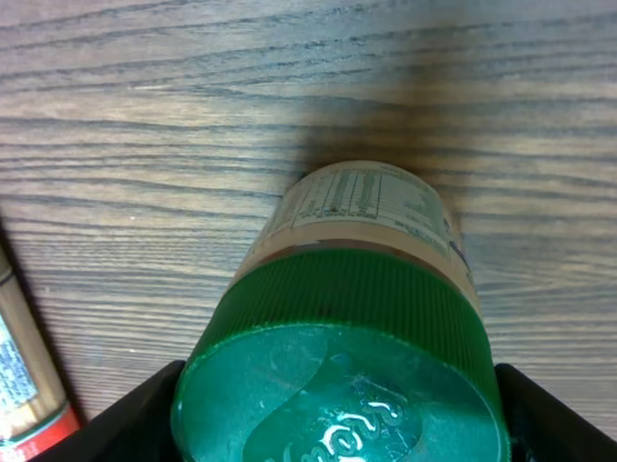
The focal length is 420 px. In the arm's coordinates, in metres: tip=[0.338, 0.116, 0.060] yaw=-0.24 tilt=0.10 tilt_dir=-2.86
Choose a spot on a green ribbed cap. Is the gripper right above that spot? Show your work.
Green ribbed cap: at (340, 374)
Going straight down, the gripper lands at: (345, 384)
Offset right in the image ≈ 0.001 m
Offset up in the image ≈ 0.021 m
Image right, in the arm's axes = (cos(yaw), sin(yaw)) = (cos(-0.24), sin(-0.24)) = (0.971, -0.238)
Image up, in the arm's axes = (-sin(yaw), cos(yaw)) = (0.238, 0.971)
Move = offset right * image right + offset up * image up = 0.001 * (0.971, -0.238) + 0.021 * (0.238, 0.971) = (0.006, 0.020) m
New position = tip + move = (0.338, 0.116) + (0.006, 0.020) = (0.344, 0.136) m
Distance to move = sqrt(0.006^2 + 0.020^2) = 0.021 m
Lined up (within 0.02 m)? 0.021 >= 0.02, so no
